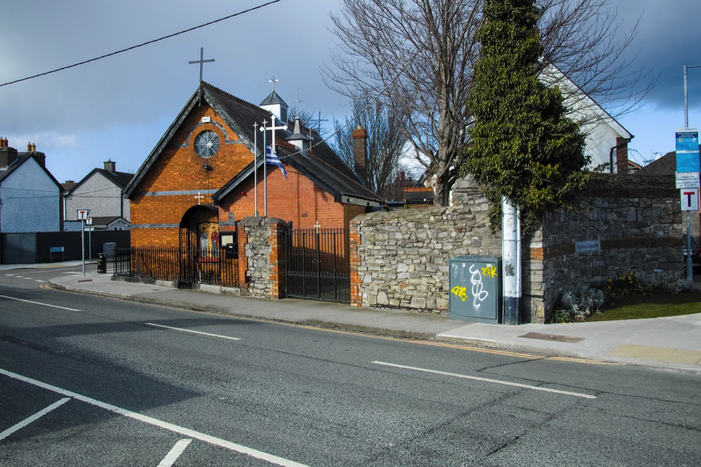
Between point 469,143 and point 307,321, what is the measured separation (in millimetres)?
8983

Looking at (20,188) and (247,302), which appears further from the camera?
(20,188)

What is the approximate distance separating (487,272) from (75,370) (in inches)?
329

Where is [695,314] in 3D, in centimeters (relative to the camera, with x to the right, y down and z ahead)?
(804, 188, 1209)

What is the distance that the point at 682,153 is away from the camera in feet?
53.4

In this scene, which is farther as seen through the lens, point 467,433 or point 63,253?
point 63,253

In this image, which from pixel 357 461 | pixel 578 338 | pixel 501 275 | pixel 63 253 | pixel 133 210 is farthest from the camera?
pixel 63 253

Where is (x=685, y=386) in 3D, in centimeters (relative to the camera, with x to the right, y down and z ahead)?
(447, 205, 693)

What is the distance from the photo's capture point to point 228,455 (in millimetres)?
4613

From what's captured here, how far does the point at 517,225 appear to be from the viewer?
11.4 m

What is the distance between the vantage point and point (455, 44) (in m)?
15.6

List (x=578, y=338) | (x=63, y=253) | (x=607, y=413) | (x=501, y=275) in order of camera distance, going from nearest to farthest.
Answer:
(x=607, y=413), (x=578, y=338), (x=501, y=275), (x=63, y=253)

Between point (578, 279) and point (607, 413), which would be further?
point (578, 279)

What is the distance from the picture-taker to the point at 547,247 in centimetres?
1182

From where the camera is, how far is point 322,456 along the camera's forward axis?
4.57 metres

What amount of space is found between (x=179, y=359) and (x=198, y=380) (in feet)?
4.72

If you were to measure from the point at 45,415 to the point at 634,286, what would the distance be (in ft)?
50.2

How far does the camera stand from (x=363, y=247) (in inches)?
570

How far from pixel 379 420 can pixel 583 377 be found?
354 centimetres

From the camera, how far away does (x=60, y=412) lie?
5.87m

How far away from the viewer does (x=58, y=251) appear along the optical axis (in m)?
38.9

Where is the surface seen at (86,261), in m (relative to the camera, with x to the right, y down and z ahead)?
(-19.22, 2.06, 37.75)

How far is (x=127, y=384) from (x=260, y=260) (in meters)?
10.0
